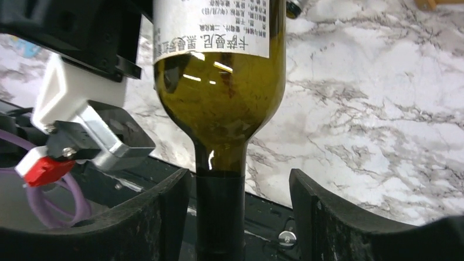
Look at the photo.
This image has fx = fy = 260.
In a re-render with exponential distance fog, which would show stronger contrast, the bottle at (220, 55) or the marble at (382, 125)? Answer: the bottle
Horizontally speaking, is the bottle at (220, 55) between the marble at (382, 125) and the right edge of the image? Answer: no
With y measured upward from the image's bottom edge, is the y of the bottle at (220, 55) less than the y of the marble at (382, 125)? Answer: no
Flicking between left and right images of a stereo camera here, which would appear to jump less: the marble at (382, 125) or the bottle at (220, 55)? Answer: the marble
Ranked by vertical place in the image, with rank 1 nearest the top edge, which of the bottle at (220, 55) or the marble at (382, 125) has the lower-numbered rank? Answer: the bottle
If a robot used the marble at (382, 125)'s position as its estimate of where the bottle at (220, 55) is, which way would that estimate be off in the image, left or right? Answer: right
